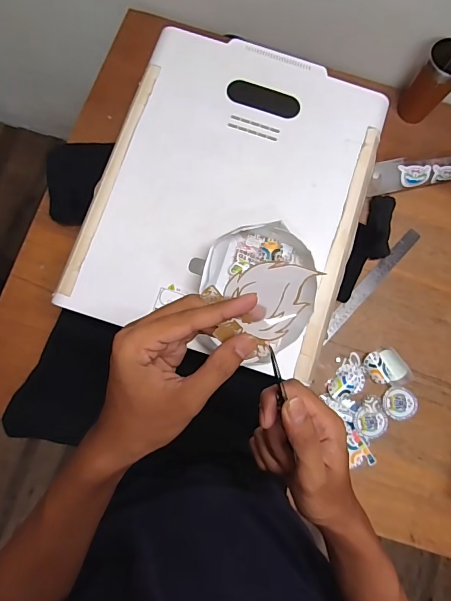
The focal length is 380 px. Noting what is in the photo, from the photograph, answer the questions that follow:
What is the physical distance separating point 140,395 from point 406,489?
2.120 feet

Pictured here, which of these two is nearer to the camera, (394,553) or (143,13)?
(143,13)

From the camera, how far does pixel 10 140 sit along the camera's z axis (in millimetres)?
1646

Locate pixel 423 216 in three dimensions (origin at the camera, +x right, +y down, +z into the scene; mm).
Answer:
(409, -173, 794)

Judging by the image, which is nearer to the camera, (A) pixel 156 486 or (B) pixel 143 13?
(A) pixel 156 486

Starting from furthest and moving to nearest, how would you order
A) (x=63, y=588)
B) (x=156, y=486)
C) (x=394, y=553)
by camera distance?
1. (x=394, y=553)
2. (x=156, y=486)
3. (x=63, y=588)

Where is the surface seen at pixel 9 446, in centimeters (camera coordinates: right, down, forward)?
(-79.8, 54.1, 142.3)

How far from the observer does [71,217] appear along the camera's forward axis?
0.750 m

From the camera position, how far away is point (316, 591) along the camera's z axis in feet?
1.135

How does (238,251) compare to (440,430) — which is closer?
(238,251)

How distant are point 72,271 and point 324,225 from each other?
0.388 metres

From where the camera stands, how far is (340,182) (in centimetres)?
61.0

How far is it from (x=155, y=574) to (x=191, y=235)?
423 millimetres

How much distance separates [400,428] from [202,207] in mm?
542

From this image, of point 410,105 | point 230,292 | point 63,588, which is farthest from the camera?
point 410,105

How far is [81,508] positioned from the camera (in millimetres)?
283

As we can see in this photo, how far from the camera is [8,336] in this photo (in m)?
0.699

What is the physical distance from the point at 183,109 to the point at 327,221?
0.966 ft

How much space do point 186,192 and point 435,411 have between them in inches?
23.97

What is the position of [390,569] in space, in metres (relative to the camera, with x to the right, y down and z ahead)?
(0.139, 0.226, 0.322)

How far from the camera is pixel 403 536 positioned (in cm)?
69.0

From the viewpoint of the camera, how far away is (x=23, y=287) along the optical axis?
0.717m

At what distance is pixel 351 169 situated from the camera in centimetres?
61.4
